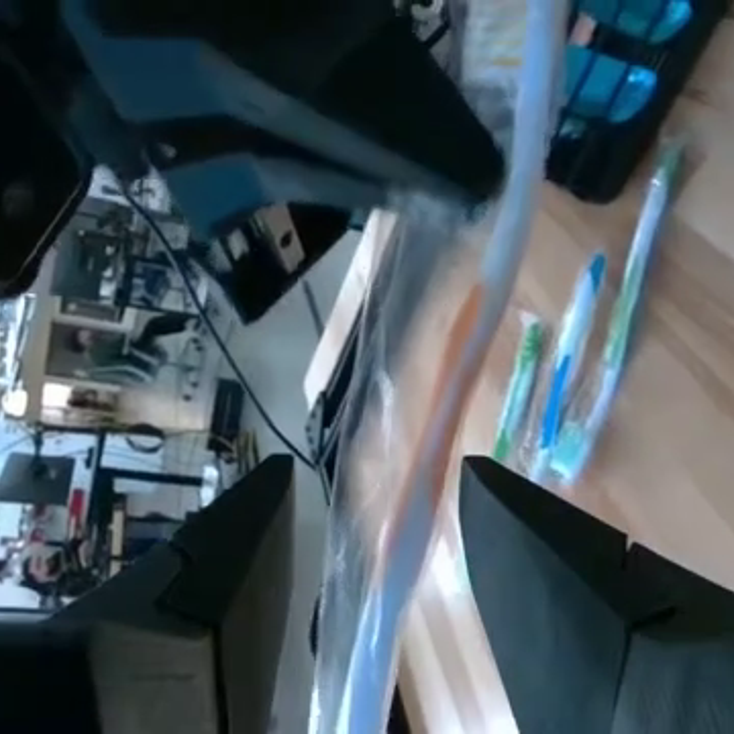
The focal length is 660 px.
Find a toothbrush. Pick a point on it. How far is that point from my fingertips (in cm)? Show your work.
Where the fingertips would meet: at (395, 489), depth ≈ 11.0 cm
Toothbrush: at (571, 449), depth ≈ 36.8 cm
Forward = object depth − fingertip depth = 36.8 − 11.0 = 25.8 cm
Right of the fingertips ≈ 12.2 cm
Down from the fingertips ≈ 2.3 cm
Straight-line distance = √(forward² + right² + down²) = √(25.8² + 12.2² + 2.3²) = 28.6 cm
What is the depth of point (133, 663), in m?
0.039
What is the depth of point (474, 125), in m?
0.117
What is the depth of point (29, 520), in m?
3.853
